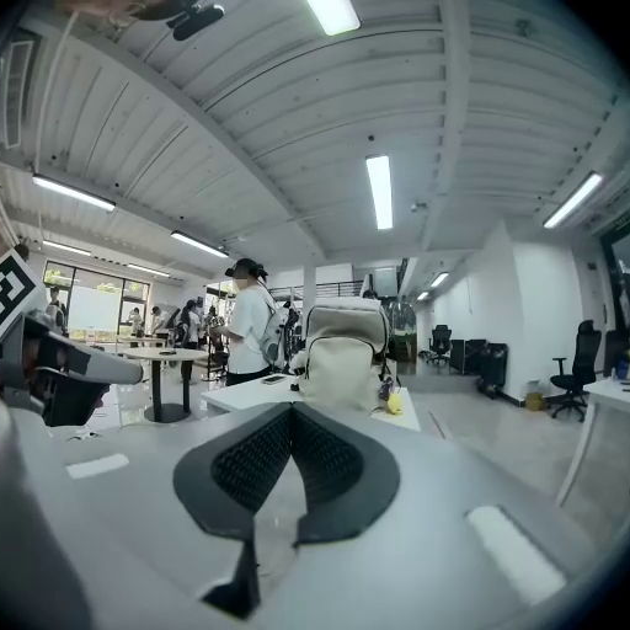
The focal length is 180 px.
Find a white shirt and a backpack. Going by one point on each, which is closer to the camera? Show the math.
White shirt: pixel (251, 311), depth ~ 123.9 cm
Backpack: pixel (347, 331), depth ~ 67.1 cm
Compare the depths: 67.1 < 123.9
Closer: backpack
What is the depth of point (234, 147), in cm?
143.6
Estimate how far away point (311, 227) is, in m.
3.13
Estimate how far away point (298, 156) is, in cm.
167.4
